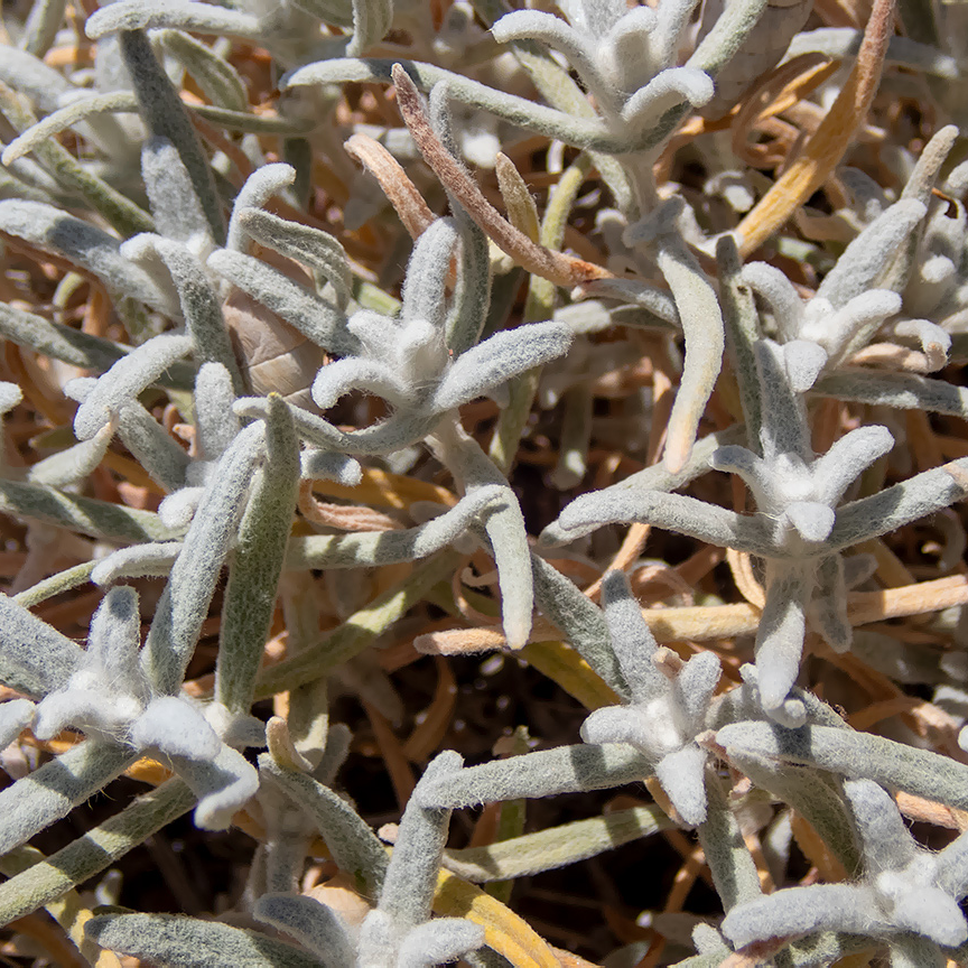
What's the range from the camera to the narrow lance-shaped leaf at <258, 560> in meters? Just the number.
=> 0.115
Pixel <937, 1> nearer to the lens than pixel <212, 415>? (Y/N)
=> N
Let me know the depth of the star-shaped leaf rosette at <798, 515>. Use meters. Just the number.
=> 0.109
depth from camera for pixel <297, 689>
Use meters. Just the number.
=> 0.128
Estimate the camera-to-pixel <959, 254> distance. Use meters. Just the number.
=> 0.130
